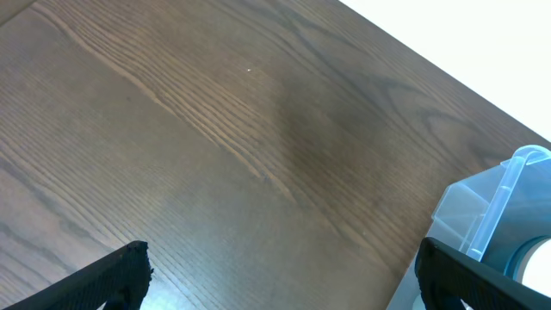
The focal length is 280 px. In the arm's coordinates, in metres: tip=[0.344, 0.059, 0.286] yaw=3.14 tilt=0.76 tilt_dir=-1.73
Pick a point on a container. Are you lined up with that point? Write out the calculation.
Container: pixel (492, 212)
Spot straight below the gripper: (242, 243)
Gap right in the picture ~ 0.254 m
Gap up in the picture ~ 0.032 m
Picture right, in the arm's axes = (cos(yaw), sin(yaw)) = (cos(3.14), sin(3.14)) = (-1.000, 0.002)
Picture up, in the arm's axes = (-sin(yaw), cos(yaw)) = (-0.002, -1.000)
Move = gap right * picture right + gap up * picture up = 0.254 * (-1.000, 0.002) + 0.032 * (-0.002, -1.000) = (-0.254, -0.031) m
Goal = tip + move = (0.344, 0.059) + (-0.254, -0.031) = (0.090, 0.028) m
Length of the move = sqrt((-0.254)**2 + (-0.031)**2) = 0.256 m
Lined up (within 0.02 m)? 0.256 >= 0.02, so no
